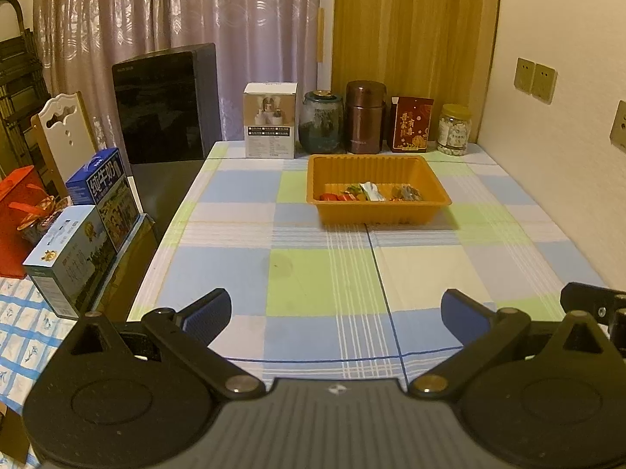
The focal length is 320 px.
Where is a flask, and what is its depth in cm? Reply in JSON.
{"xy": [365, 116], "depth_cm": 83.8}
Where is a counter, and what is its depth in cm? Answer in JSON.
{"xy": [345, 268], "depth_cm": 52.4}
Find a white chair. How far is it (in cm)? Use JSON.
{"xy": [65, 135], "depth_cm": 102.6}
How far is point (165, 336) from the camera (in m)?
0.075
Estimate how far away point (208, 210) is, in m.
0.635
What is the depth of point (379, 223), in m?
0.628
